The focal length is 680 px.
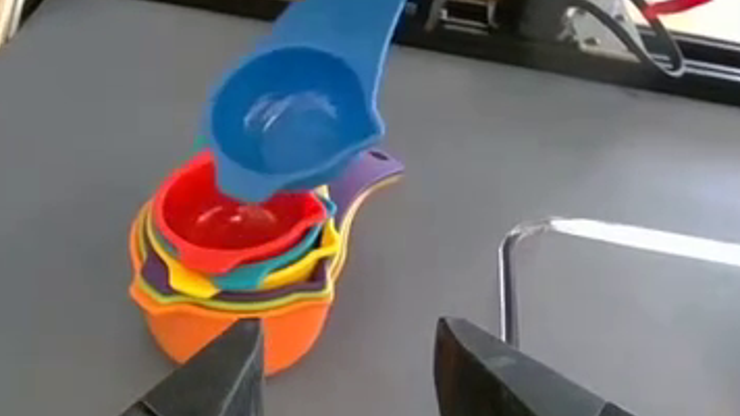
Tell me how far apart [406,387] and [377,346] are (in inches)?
0.97

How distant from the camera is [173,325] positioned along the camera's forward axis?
258mm

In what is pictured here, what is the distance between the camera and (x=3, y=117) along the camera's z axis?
39.2cm

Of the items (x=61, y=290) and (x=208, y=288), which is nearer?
(x=208, y=288)

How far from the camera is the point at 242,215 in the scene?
27.1 cm

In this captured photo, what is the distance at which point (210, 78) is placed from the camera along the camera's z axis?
1.508 feet

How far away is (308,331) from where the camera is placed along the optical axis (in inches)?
11.01

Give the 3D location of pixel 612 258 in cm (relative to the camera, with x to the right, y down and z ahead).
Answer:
(8.0, 1.7, 23.4)

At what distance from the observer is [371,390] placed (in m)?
0.286

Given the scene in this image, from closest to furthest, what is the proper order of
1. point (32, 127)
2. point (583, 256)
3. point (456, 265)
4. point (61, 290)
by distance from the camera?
point (583, 256), point (61, 290), point (456, 265), point (32, 127)

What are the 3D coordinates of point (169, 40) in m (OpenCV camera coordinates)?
(-0.148, -0.123, 0.493)

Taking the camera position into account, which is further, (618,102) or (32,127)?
(618,102)

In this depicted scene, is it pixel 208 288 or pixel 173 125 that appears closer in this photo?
pixel 208 288

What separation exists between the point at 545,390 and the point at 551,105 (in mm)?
441

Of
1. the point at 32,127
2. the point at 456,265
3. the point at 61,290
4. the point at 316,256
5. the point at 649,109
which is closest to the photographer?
the point at 316,256

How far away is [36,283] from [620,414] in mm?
290

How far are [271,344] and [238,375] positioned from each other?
0.191 meters

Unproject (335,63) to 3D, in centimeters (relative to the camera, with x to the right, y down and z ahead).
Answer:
(-1.1, -4.3, 20.4)

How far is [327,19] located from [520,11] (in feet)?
1.108

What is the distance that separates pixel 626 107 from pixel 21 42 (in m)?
0.434

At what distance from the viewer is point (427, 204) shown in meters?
0.389

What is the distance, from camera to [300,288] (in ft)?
0.844

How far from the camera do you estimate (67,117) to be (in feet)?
1.319
